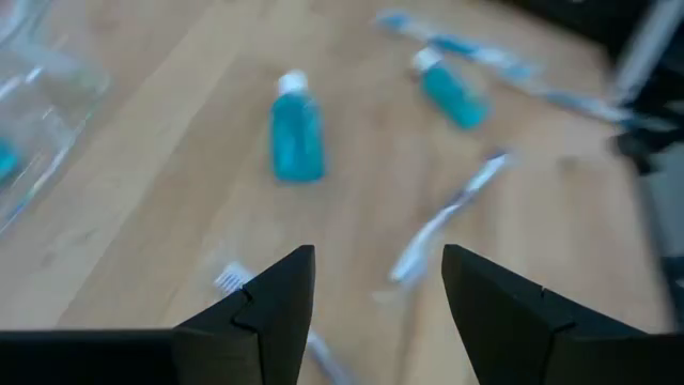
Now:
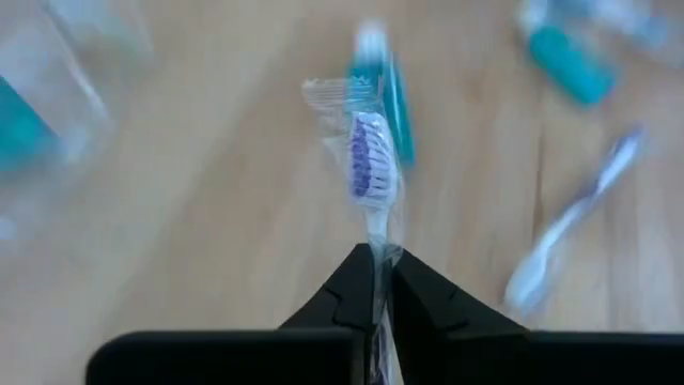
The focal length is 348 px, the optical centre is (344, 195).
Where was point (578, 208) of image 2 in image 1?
[451, 208]
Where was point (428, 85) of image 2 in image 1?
[339, 115]
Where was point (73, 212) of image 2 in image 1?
[45, 220]
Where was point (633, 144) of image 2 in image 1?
[500, 159]
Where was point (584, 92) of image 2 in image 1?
[464, 119]
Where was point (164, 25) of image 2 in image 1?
[120, 69]
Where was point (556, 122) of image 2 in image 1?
[442, 143]
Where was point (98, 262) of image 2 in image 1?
[66, 258]
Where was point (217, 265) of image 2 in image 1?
[163, 258]
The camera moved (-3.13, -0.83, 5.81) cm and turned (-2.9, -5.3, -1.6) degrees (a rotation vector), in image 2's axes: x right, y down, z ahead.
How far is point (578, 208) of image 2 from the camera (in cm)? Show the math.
Same point in image 1: (451, 208)
Lens distortion: small
Corrected for the turn = (451, 208) rotated by (2.9, 5.3, 1.6) degrees = (487, 194)
Shift in x = 487 − 578 = -91 px
Pixels from centre = 487 − 344 = 143 px
Depth = (focal length × move right − pixels from centre × move ahead) / shift = (348 × (-3.13) − 143 × 5.81) / (-91) = (-1089.24 − 830.83) / (-91) = -1920.07 / (-91) = 21.1 cm
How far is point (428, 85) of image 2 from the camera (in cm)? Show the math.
Same point in image 1: (339, 115)
Lens distortion: small
Corrected for the turn = (339, 115) rotated by (2.9, 5.3, 1.6) degrees = (374, 96)
Shift in x = 374 − 428 = -54 px
Pixels from centre = 374 − 344 = 30 px
Depth = (focal length × move right − pixels from centre × move ahead) / shift = (348 × (-3.13) − 30 × 5.81) / (-54) = (-1089.24 − 174.3) / (-54) = -1263.54 / (-54) = 23.4 cm
